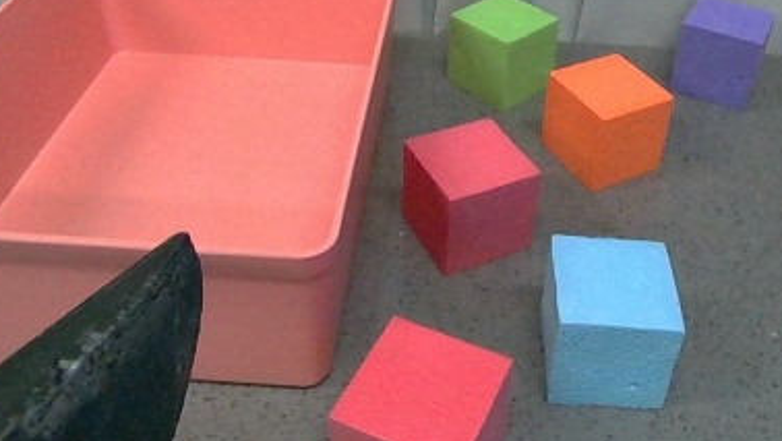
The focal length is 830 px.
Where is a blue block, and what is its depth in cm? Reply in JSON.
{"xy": [615, 321], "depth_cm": 38.2}
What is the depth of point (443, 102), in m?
0.648
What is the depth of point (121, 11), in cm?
65.5
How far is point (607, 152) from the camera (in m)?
0.542
